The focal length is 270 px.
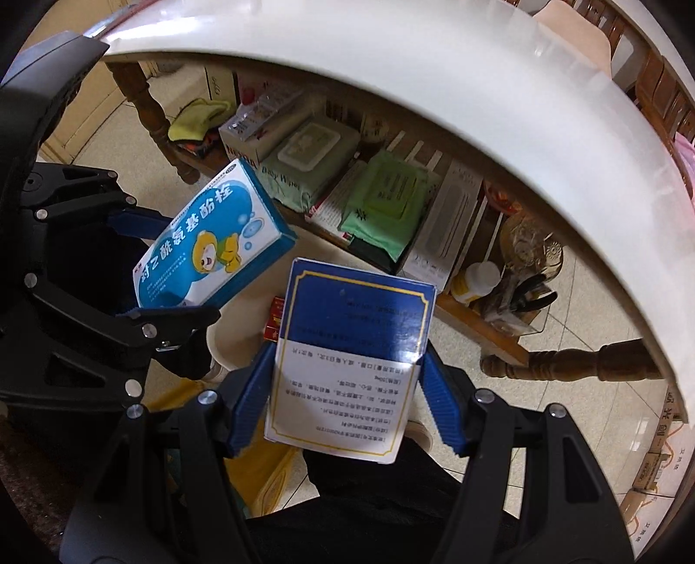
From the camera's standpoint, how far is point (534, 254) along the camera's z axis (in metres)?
0.41

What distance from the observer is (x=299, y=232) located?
36.1 centimetres

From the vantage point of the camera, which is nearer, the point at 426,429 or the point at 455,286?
the point at 455,286

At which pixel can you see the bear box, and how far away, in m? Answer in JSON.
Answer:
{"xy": [209, 247], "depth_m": 0.122}

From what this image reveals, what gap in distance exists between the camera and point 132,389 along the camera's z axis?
0.07 metres

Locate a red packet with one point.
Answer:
(275, 323)

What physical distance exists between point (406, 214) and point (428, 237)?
4.9cm

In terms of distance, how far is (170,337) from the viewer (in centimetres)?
10.0

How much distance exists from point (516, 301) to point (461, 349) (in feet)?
0.84

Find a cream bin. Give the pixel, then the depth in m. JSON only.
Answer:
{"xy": [243, 334], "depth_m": 0.431}

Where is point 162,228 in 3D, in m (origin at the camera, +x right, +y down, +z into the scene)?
(-0.116, -0.031, 0.135)

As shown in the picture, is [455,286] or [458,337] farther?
[458,337]

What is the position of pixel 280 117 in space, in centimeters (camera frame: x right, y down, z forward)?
(-10.8, -25.7, 36.1)

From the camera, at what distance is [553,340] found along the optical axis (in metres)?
0.57

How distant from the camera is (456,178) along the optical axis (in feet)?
1.27

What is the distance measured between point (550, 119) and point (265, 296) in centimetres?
46.7

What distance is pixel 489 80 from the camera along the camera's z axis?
0.225 ft

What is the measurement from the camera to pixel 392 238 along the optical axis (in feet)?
1.20

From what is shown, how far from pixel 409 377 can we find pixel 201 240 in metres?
0.12

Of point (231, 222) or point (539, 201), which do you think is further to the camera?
point (231, 222)
